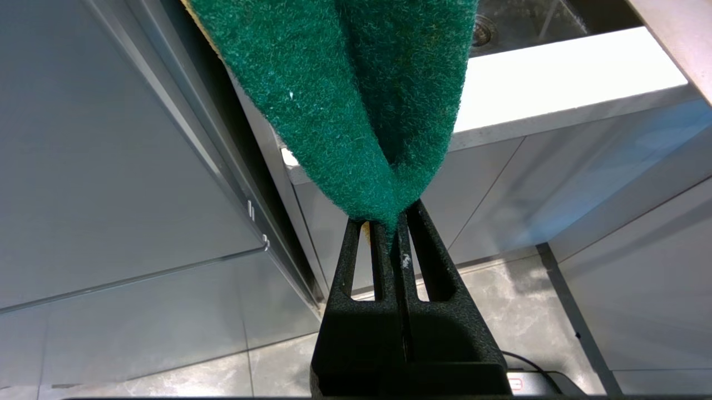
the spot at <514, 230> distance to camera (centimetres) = 90.8
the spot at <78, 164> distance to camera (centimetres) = 23.4
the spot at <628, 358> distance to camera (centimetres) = 91.0
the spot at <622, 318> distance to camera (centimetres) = 89.7
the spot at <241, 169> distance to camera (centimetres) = 32.5
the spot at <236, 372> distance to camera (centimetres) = 103.8
